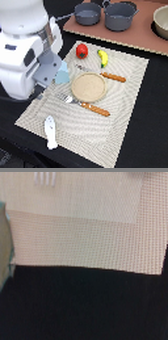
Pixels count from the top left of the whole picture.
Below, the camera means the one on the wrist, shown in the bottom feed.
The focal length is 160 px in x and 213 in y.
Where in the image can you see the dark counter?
[86,303]

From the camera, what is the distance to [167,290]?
0.19 meters

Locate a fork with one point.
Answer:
[47, 177]
